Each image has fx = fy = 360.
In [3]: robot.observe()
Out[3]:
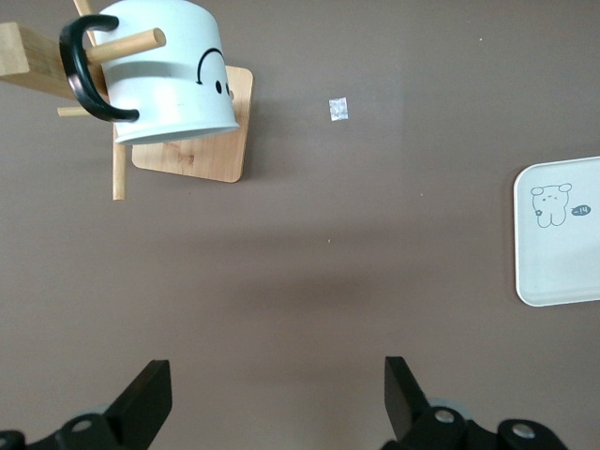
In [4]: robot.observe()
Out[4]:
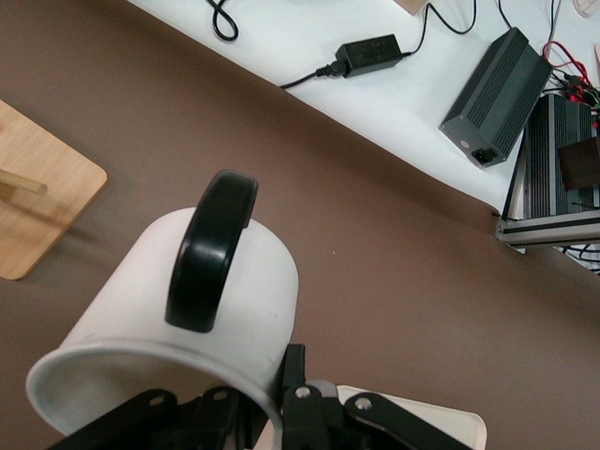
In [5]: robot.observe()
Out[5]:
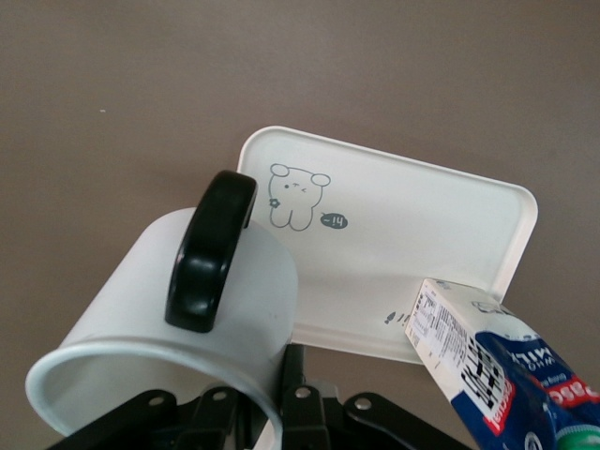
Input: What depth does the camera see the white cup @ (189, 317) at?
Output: 10.7 cm
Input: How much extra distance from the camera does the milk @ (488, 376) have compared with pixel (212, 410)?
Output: 17.5 cm
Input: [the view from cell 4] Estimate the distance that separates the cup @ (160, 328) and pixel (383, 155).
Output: 53.4 cm
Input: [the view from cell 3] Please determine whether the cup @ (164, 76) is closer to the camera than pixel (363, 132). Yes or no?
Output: yes
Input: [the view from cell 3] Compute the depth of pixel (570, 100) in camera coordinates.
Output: 51.0 cm
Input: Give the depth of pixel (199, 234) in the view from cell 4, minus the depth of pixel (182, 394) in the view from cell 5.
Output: -7.1 cm
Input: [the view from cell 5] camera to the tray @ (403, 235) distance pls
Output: 37.8 cm
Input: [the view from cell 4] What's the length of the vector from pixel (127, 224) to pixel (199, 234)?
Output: 39.7 cm
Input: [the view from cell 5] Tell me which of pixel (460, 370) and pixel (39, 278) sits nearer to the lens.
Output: pixel (460, 370)
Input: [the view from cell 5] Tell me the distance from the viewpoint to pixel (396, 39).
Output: 32.5 cm
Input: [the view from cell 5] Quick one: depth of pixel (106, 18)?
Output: 31.0 cm
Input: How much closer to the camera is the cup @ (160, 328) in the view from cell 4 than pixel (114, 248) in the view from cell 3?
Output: 44.3 cm
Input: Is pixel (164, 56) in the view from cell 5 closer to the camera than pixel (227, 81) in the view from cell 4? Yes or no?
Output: yes
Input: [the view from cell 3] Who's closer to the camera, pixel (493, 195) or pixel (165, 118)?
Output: pixel (165, 118)
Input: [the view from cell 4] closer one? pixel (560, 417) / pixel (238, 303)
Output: pixel (238, 303)
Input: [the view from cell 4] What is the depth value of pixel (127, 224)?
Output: 45.5 cm
